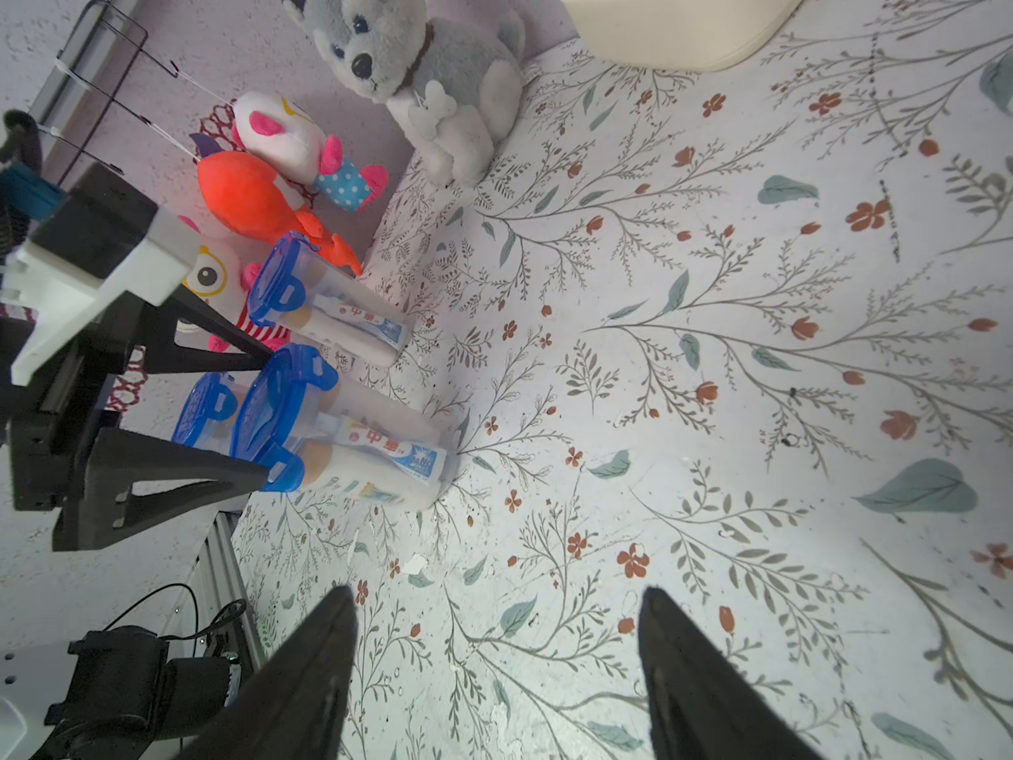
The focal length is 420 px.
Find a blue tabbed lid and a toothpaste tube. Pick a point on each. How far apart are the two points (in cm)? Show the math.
Blue tabbed lid: pixel (213, 399), depth ≈ 40.5 cm
Toothpaste tube: pixel (335, 307), depth ≈ 42.6 cm
Difference across the image ≈ 13.8 cm
Depth difference = 42.6 - 40.5 = 2.1 cm
Straight-line distance = √(difference across the image² + depth difference²) = √(13.8² + 2.1²) = 14.0 cm
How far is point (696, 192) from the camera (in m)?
0.29
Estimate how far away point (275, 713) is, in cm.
6.3
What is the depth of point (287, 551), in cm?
49.8
